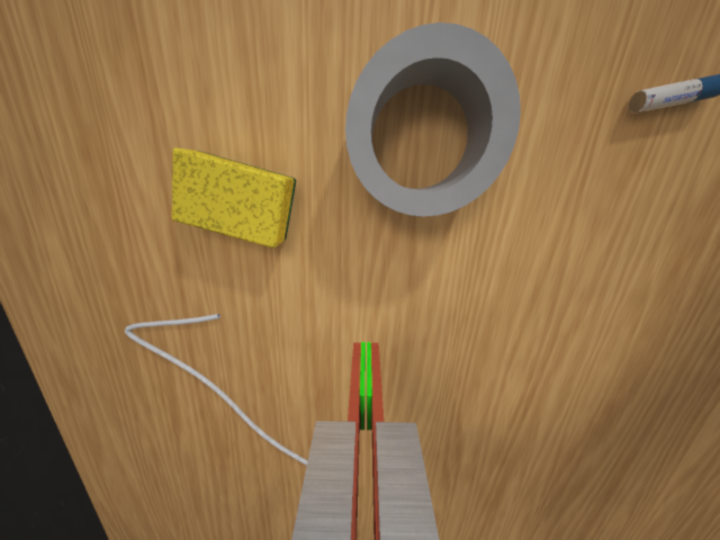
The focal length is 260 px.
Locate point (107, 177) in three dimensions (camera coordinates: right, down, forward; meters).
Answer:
(-0.229, -0.084, 0.239)

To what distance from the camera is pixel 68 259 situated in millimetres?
270

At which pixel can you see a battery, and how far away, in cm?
[675,93], 18.1 cm

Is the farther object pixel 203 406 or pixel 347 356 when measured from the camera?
pixel 203 406

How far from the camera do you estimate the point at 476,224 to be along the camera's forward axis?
0.763 feet

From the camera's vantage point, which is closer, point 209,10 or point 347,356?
point 209,10

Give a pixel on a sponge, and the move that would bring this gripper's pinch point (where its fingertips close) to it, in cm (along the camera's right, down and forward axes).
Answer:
[231, 197], offset (-10.5, -10.4, 6.5)

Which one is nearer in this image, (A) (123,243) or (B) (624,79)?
(B) (624,79)

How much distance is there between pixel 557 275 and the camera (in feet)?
0.799

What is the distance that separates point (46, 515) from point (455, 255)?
946mm

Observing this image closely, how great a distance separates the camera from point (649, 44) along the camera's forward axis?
0.184 meters

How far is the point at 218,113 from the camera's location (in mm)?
216

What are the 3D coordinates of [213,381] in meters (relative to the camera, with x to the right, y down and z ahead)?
(-0.174, 0.133, 0.313)

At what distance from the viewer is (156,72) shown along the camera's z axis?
0.685 ft

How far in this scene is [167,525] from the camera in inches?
16.55

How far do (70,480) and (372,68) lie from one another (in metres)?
0.972

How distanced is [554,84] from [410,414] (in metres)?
0.339

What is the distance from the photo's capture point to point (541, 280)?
24.6 centimetres

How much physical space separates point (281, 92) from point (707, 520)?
69.8 cm
